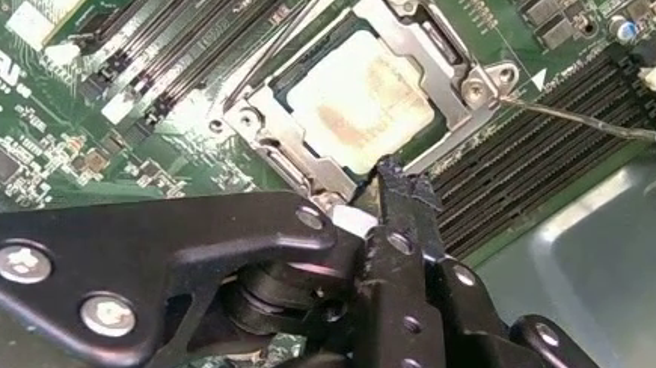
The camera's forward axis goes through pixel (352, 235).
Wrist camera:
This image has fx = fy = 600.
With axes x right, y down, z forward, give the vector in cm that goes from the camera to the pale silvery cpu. (0.1, -4.7, 21.4)
